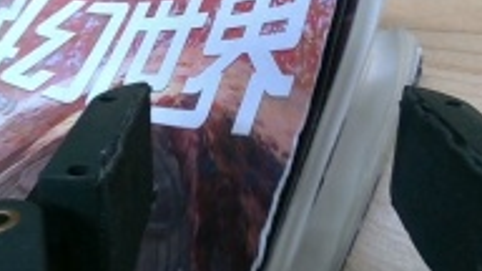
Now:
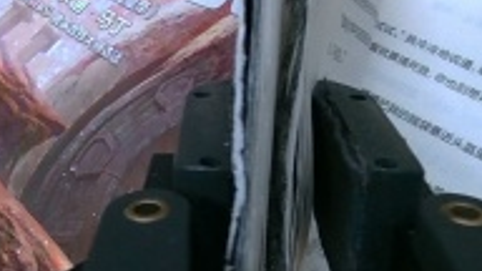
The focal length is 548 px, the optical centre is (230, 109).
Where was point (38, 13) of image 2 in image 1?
out of view
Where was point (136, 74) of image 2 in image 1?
out of view
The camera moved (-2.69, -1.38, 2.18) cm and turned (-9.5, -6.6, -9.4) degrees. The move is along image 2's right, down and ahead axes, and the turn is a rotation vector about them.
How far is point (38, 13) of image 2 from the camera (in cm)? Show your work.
Same point in image 1: out of view, so can't triangulate
Depth by eye: about 18.2 cm
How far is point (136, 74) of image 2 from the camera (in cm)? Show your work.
Same point in image 1: out of view, so can't triangulate
Depth by eye: about 15.9 cm
